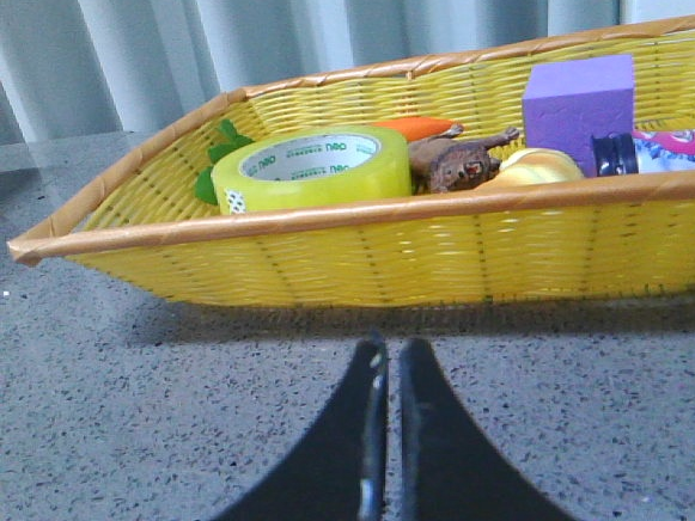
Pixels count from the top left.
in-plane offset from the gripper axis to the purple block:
4 inches right / 1 inch up
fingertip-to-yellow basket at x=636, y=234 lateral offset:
4 inches right
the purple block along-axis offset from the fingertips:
9 inches
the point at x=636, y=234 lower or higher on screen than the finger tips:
higher
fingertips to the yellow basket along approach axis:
4 inches
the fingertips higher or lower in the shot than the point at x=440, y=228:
lower
